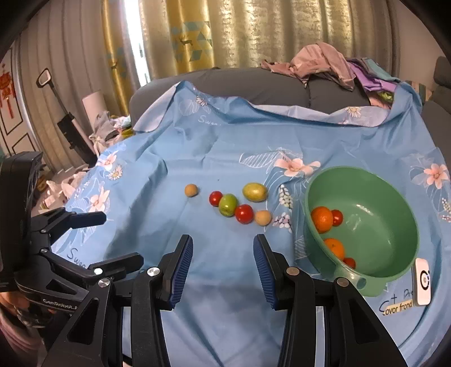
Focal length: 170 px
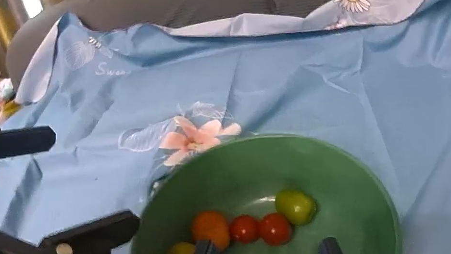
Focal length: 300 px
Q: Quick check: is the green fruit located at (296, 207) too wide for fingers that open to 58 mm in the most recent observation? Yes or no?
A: no
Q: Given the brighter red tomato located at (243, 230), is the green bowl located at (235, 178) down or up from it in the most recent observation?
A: up
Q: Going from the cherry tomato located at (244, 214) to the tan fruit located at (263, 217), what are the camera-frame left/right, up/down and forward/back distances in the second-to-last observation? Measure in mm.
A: right by 29, down by 5, back by 7
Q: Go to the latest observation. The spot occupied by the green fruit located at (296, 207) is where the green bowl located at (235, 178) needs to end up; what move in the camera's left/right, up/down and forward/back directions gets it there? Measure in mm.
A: right by 59, down by 26, back by 14
